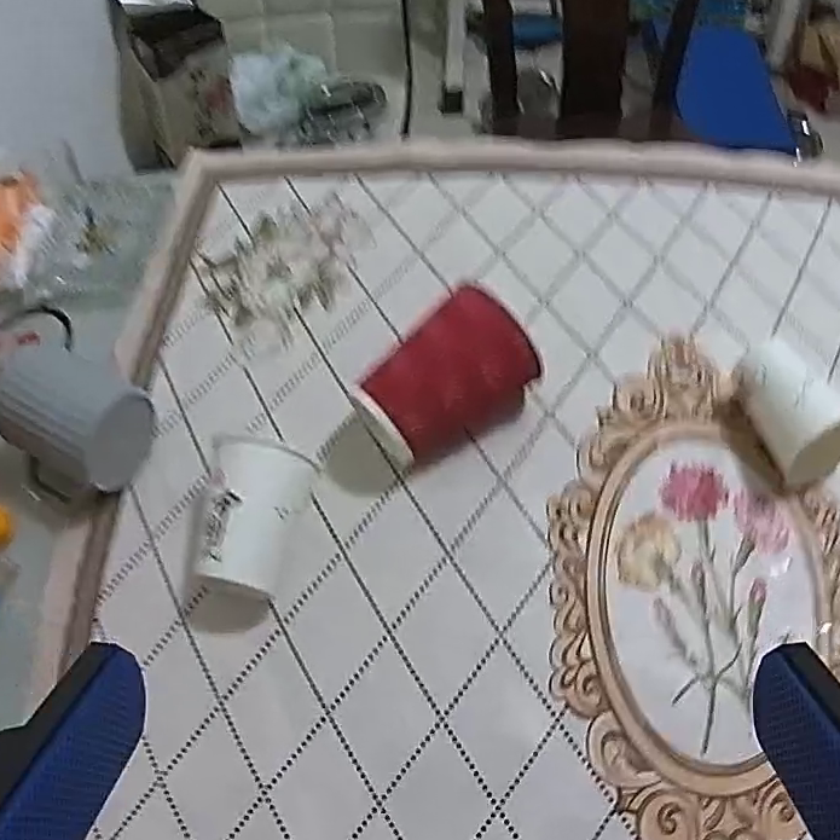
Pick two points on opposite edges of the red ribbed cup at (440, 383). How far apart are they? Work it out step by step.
Actual span ≈ 11.5 cm
Endpoints: (371, 435), (520, 324)
Span in the image = √((520 − 371)² + (435 − 324)²) = 186 px
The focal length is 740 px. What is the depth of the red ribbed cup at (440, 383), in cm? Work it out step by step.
Distance from the camera = focal length × actual span / span in the image = 740 × 11.5 / 186 = 45.8 cm
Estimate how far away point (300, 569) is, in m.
0.455
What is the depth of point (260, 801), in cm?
37.8
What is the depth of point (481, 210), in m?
0.620
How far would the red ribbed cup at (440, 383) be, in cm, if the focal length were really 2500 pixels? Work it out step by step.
Distance from the camera = focal length × actual span / span in the image = 2500 × 11.5 / 186 = 154.6 cm
